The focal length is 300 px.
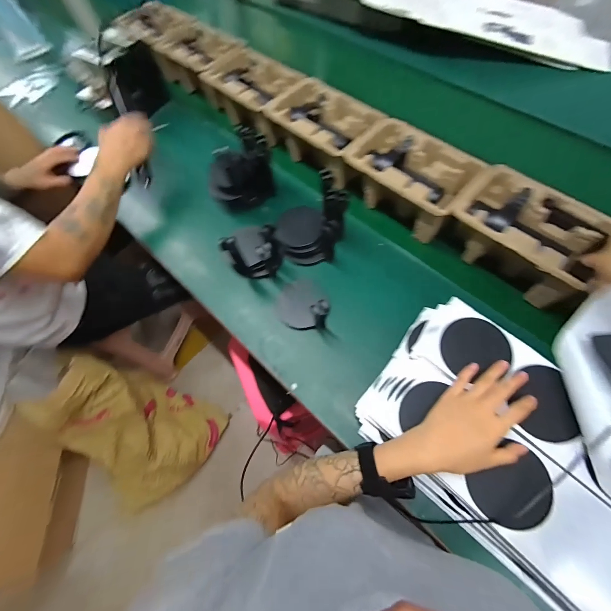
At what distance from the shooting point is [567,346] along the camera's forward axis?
38.5 cm

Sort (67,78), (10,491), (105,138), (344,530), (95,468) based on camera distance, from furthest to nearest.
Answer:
(95,468) → (67,78) → (10,491) → (105,138) → (344,530)

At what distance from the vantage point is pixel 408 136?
58.9 cm

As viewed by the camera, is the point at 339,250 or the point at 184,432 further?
the point at 184,432

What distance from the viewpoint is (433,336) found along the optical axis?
45.8 centimetres

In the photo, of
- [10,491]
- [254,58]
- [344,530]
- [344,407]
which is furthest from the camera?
[10,491]

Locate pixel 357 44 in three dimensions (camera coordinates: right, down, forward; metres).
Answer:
(0.175, -0.888, 1.027)

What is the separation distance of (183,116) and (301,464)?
0.911 metres

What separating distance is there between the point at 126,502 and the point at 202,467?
0.801ft

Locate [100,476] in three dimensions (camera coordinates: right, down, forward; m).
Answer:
(-0.804, 0.673, 1.186)

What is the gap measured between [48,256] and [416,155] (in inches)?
27.44

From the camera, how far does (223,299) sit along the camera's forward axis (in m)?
0.626

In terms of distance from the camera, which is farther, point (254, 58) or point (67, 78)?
point (67, 78)

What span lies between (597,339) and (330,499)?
0.376 m

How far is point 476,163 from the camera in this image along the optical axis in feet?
1.772

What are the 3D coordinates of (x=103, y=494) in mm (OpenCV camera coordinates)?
(-809, 754, 1208)

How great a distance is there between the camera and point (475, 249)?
535 mm

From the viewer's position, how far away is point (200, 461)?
1081 millimetres

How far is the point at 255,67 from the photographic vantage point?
28.46 inches

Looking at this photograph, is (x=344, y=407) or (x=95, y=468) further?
(x=95, y=468)

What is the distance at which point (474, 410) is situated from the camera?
0.373m

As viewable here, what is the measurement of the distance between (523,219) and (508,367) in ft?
0.875

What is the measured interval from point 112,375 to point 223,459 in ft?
1.830
